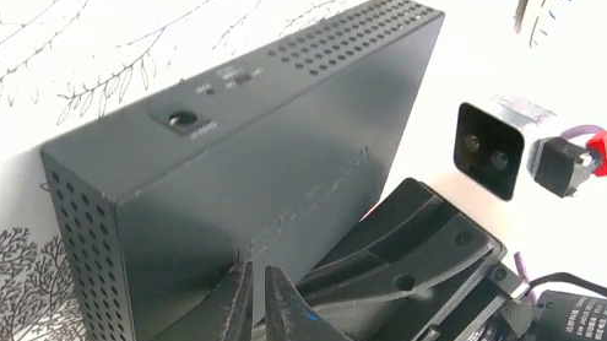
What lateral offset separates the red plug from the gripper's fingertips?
14.8cm right.
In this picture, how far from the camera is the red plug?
20.5cm.
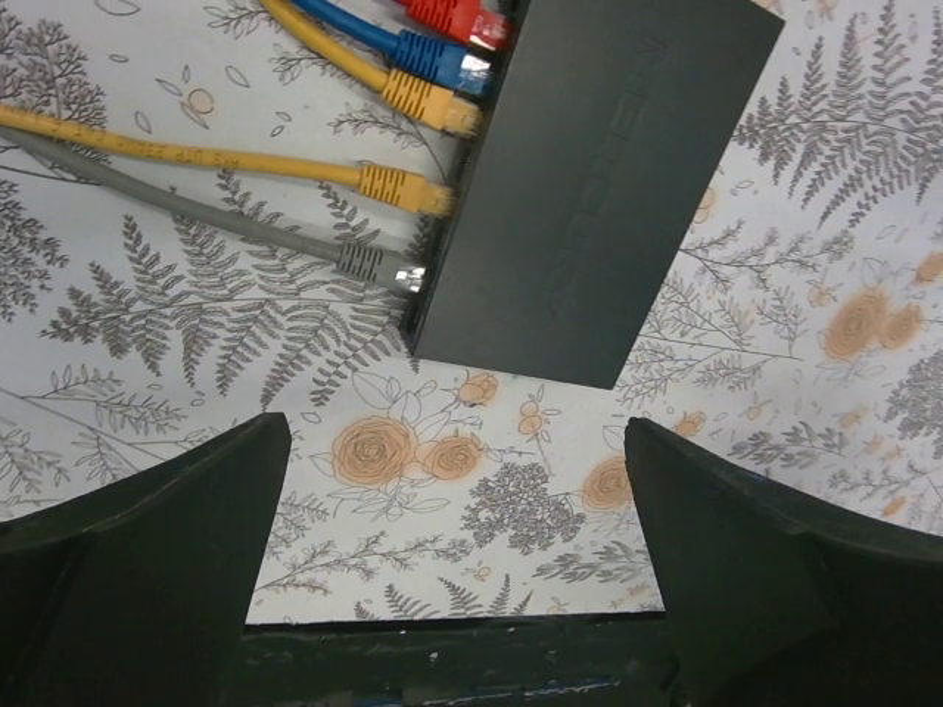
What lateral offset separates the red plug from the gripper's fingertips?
0.4cm right.
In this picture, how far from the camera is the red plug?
18.4cm.
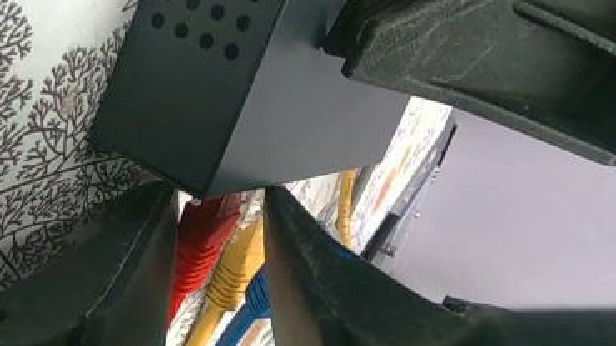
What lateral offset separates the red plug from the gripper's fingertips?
0.2cm left.
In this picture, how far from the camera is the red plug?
15.1cm.
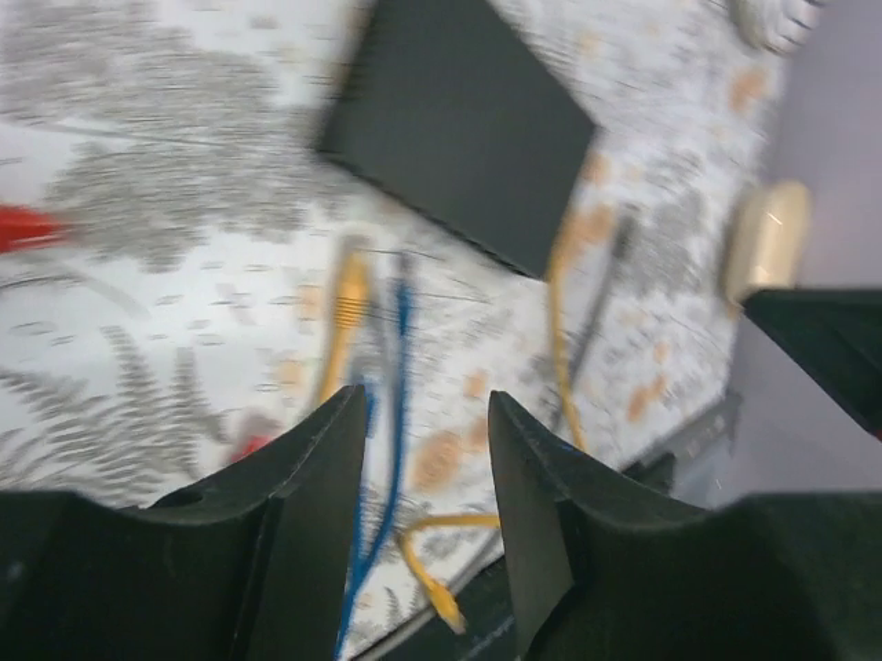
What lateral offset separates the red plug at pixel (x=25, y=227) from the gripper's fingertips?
12.7cm left.
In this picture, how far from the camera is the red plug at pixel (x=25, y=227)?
16.9cm.
